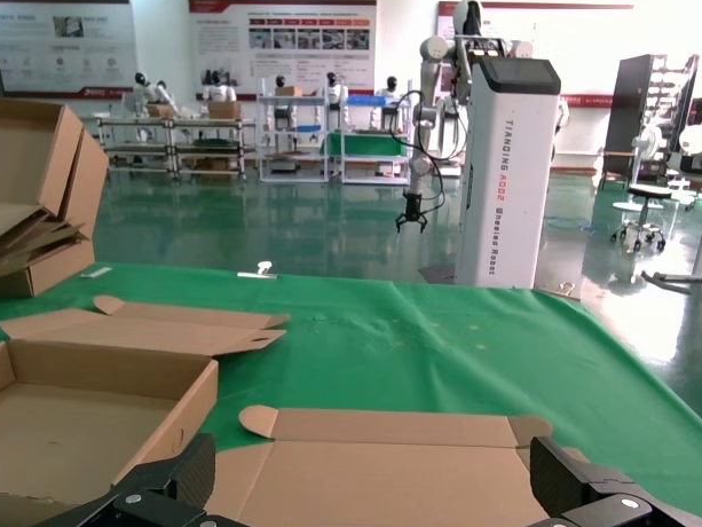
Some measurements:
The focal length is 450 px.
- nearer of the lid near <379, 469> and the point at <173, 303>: the lid near <379, 469>
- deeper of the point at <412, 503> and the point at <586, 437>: the point at <586, 437>
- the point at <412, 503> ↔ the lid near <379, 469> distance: 0.04 metres
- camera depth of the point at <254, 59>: 5.82 metres
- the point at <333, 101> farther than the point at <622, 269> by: 2.30 metres
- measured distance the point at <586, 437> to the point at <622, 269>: 3.02 metres
